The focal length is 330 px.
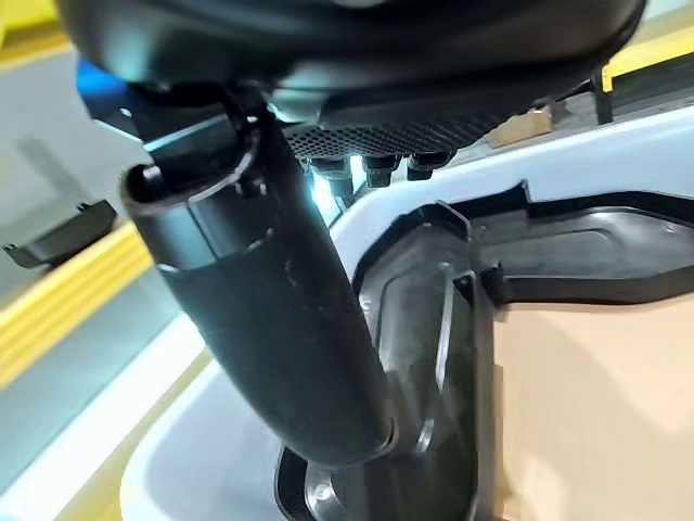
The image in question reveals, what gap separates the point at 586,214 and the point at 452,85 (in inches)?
13.33

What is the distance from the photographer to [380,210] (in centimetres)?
35.3

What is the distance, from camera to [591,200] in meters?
0.307

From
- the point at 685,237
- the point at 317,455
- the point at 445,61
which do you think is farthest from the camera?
the point at 685,237

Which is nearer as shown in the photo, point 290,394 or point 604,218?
point 290,394

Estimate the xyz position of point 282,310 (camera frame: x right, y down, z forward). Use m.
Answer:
(-0.011, 0.007, 0.056)

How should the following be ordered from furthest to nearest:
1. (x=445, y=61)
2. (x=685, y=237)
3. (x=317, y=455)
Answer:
(x=685, y=237) → (x=317, y=455) → (x=445, y=61)

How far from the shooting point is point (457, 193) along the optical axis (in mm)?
331

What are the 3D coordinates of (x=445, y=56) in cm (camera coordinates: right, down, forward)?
(1.4, -3.0, 4.6)

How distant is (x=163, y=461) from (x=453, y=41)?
26.5 centimetres

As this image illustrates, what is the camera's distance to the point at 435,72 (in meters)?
0.048

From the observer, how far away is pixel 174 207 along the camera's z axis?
0.049 m

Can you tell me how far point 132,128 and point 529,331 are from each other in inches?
11.05

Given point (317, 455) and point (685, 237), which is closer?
point (317, 455)

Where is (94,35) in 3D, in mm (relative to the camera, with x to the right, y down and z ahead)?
(-32, -30, 41)

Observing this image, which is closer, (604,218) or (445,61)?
(445,61)

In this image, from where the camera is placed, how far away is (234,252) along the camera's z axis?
52 mm

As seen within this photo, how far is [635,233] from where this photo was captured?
282 millimetres

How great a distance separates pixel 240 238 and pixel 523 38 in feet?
0.160

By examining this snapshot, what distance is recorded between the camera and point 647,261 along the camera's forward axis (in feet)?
0.859

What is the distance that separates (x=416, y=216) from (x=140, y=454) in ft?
0.971

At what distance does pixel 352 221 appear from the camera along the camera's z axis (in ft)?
1.119

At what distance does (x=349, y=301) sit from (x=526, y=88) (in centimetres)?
4.7
